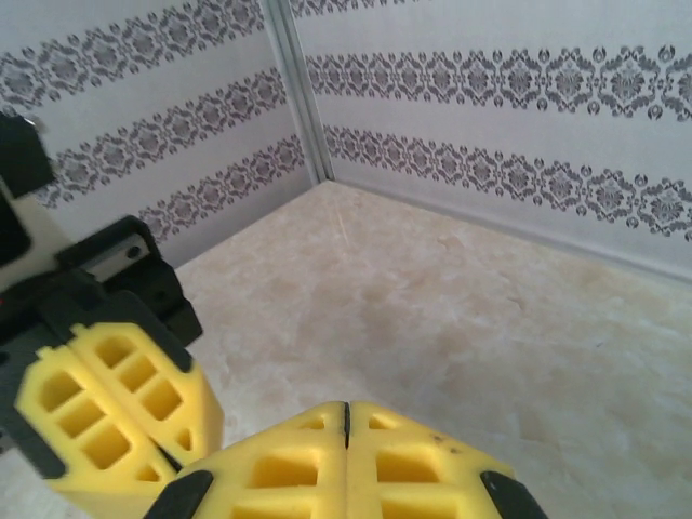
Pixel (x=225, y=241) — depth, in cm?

78.6

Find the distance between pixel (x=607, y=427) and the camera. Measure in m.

0.363

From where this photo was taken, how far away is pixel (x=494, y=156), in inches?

23.8

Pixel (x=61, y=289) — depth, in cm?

15.0

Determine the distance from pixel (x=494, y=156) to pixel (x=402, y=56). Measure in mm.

204

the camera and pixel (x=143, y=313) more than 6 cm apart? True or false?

True

